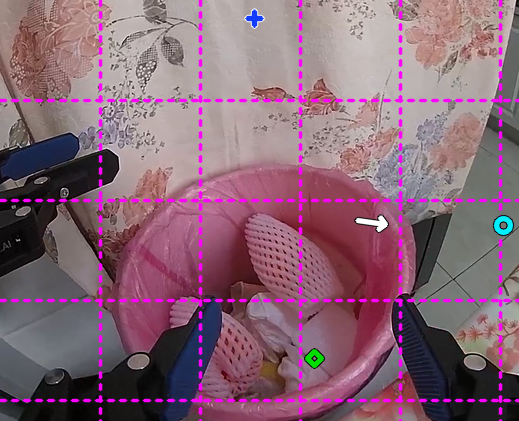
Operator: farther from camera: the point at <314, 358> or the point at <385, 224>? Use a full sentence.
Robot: Comparing how far the point at <314, 358> and the point at <385, 224> are from the camera, the farther is the point at <314, 358>.
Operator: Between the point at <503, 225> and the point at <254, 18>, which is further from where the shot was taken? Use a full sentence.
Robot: In terms of distance to the camera, between the point at <254, 18> and the point at <503, 225> the larger belongs to the point at <503, 225>.
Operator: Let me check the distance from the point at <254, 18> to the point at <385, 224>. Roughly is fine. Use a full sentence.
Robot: The actual distance between the point at <254, 18> and the point at <385, 224> is close to 219 mm.
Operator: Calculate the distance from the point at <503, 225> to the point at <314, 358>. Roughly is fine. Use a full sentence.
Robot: Taking depth into account, the point at <503, 225> and the point at <314, 358> are 1144 mm apart.
